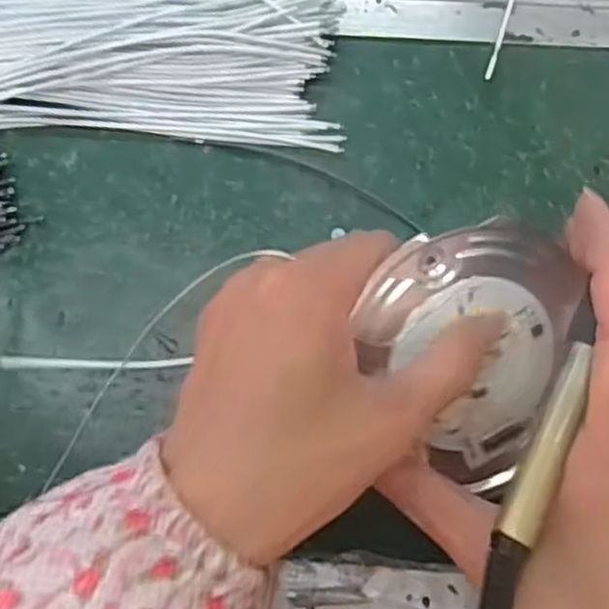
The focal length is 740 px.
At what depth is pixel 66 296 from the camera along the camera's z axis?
308 millimetres

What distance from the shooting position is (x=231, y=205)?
312mm

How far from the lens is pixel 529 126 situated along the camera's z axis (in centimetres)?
31.2

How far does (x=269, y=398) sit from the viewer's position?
0.218 metres

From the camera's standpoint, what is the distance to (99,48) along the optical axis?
1.004 ft

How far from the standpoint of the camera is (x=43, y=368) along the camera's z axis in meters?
0.305

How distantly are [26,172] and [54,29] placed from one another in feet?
0.206

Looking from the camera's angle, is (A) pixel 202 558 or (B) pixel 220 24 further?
(B) pixel 220 24

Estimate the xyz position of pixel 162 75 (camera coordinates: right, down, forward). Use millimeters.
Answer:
(-61, -99, 309)

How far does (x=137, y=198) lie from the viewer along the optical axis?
313 millimetres

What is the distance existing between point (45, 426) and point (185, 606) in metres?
0.115

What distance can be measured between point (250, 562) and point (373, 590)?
0.083 m

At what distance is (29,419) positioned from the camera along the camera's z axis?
0.990 feet

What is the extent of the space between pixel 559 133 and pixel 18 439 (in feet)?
0.832

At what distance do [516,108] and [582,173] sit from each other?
40mm

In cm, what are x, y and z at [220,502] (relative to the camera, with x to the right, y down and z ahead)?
(-2.3, 5.4, 22.1)

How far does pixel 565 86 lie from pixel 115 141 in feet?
0.657

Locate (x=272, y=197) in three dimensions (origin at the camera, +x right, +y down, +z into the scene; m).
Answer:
(-0.014, -0.046, 0.312)

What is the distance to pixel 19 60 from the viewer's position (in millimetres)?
308

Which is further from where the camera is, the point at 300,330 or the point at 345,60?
the point at 345,60
